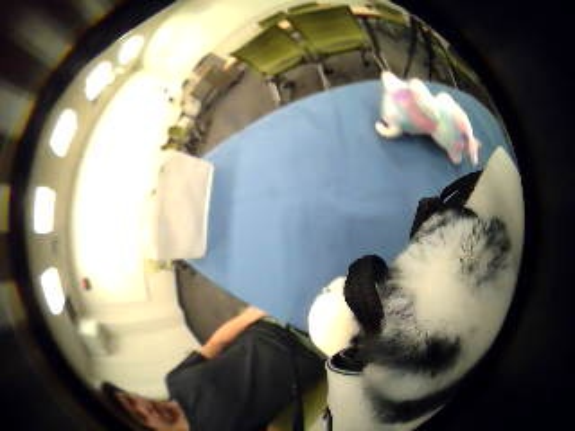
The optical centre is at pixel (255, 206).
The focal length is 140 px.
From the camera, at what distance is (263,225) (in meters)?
0.282

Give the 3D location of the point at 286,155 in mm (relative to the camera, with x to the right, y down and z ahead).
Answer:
(61, -101, 262)

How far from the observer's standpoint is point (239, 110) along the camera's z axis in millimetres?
1736

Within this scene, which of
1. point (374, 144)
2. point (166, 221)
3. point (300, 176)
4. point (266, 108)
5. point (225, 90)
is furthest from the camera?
point (225, 90)

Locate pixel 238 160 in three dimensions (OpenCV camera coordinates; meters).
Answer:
(-0.047, -0.124, 0.365)

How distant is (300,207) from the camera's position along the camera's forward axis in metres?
0.231

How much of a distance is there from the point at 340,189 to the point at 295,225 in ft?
0.309

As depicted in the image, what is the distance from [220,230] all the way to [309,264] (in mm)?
257

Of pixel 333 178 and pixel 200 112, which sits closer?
pixel 333 178

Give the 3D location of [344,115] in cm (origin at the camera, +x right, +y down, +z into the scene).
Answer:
(15.2, -15.6, 18.6)

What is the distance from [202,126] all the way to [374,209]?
2.883 m

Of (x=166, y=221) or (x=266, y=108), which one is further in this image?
(x=266, y=108)

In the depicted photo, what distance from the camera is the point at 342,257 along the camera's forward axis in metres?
0.177

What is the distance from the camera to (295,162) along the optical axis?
0.246m

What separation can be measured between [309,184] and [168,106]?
3.599 m

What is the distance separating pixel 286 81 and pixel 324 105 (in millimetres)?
1520

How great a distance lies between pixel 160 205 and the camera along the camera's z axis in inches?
13.42

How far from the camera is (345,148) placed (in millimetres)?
186

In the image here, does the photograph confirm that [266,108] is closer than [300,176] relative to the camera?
No

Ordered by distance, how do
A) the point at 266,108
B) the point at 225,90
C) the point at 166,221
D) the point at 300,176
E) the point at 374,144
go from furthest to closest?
the point at 225,90 > the point at 266,108 > the point at 166,221 > the point at 300,176 > the point at 374,144

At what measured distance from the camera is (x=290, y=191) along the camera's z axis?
249mm

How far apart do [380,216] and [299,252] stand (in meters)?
0.137

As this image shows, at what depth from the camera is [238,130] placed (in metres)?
1.651
